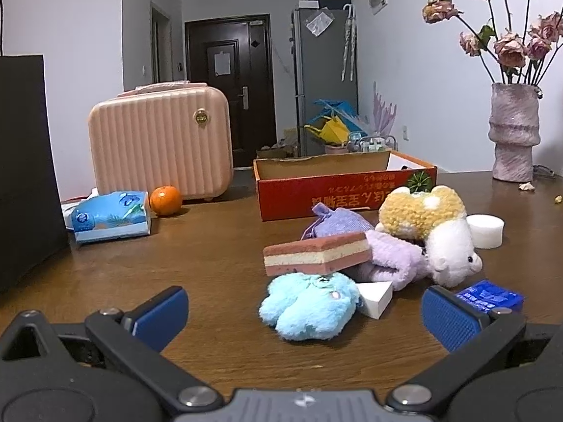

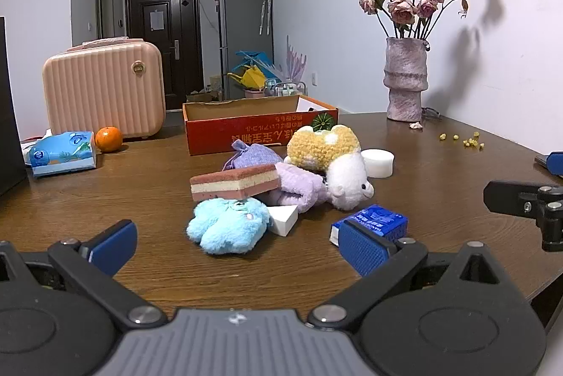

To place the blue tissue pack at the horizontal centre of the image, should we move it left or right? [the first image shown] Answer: right
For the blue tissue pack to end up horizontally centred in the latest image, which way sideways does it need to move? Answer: right
